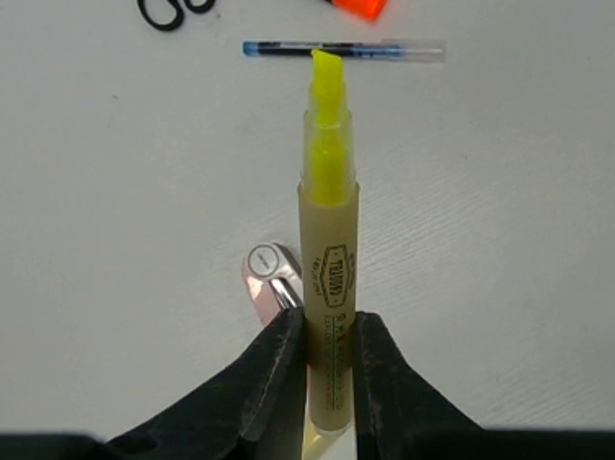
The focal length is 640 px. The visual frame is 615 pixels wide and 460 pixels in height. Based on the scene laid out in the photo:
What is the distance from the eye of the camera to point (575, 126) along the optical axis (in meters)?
0.412

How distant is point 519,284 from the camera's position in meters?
0.408

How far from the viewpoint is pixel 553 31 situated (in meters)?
0.423

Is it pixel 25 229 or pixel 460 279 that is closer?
pixel 460 279

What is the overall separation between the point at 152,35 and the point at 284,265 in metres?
0.204

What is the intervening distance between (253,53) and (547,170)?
220mm

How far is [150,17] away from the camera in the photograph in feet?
1.579

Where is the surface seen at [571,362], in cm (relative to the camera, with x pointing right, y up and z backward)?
(17.0, -8.5, -39.5)

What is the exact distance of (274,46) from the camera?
0.457 metres

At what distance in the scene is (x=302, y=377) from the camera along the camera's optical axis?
0.421ft

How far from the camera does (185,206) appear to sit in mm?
460

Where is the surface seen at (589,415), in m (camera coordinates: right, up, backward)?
(0.180, -0.118, -0.389)

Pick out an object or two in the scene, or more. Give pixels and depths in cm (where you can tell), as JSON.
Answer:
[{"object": "yellow highlighter", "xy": [330, 207], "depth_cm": 11.1}, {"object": "blue pen", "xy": [343, 51]}]

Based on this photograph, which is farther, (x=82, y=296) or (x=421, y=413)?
(x=82, y=296)

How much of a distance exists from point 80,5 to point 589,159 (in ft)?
1.264

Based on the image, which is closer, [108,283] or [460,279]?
[460,279]

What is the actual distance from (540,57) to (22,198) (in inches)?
15.13

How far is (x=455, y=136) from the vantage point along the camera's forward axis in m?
0.428
